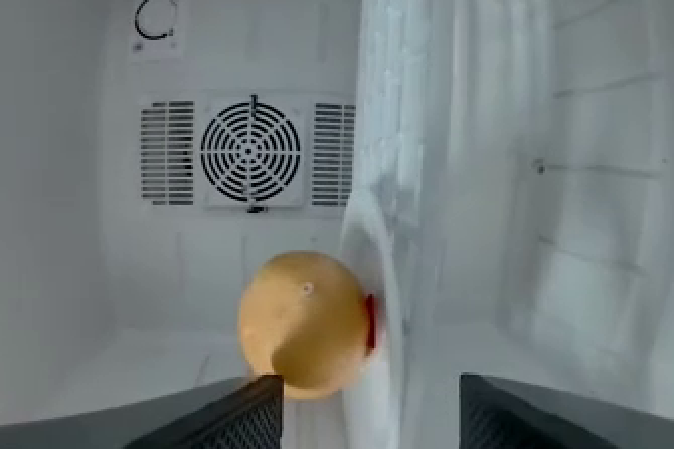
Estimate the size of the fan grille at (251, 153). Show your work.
True span ≈ 8.4 cm
Endpoints: (251, 99), (251, 202)
Span in the image = 202 - 99 = 103 px
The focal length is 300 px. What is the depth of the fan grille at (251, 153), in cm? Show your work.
Depth = focal length · true span / span in the image = 300 · 8.4 / 103 = 24.5 cm
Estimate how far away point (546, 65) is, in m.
0.221
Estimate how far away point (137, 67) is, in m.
0.201
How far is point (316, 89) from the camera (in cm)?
23.5
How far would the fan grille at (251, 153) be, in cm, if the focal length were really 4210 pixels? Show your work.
Depth = focal length · true span / span in the image = 4210 · 8.4 / 103 = 343.3 cm
